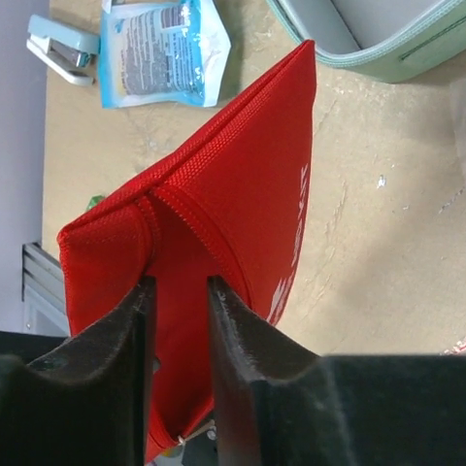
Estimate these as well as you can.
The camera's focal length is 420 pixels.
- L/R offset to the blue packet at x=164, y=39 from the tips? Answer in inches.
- It comes to 0.6 in left.
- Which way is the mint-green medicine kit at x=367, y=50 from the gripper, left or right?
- Right, I think.
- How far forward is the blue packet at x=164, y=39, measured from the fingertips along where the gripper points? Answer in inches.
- About 10.5 in along the axis.
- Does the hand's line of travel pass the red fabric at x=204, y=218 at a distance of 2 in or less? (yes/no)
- yes
